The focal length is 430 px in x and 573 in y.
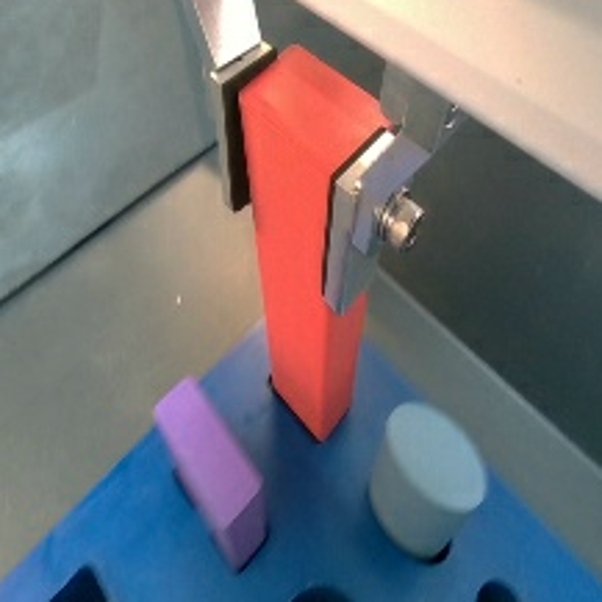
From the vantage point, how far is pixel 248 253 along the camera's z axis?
0.365 metres

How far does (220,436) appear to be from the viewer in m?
0.182

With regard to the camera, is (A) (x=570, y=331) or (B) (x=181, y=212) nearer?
(A) (x=570, y=331)

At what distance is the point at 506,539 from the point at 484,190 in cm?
16.1

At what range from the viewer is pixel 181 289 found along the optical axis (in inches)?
13.58

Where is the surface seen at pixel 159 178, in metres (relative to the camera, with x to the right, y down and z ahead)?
(-0.132, -0.085, 0.397)

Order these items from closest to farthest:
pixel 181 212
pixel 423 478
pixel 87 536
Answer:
pixel 423 478 → pixel 87 536 → pixel 181 212

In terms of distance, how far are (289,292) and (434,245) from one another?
0.641 ft

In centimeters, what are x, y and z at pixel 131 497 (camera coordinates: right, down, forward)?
(-8.8, 7.7, 21.7)

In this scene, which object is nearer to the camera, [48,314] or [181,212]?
[48,314]

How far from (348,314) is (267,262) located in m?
0.033

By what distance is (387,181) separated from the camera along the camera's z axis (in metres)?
0.107

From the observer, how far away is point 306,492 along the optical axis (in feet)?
0.732

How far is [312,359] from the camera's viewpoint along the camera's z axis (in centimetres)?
17.7

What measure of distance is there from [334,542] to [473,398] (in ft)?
0.483

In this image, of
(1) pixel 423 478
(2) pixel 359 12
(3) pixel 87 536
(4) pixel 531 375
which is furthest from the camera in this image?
(4) pixel 531 375

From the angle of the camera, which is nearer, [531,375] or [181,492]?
[181,492]

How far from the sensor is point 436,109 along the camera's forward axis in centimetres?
9.7

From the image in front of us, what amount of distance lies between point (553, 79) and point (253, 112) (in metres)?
0.080

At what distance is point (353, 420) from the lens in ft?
0.800

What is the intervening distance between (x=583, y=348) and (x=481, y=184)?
0.099 m

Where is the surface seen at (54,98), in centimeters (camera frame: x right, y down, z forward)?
(-20.8, -12.8, 35.3)

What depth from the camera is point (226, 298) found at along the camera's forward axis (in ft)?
1.123
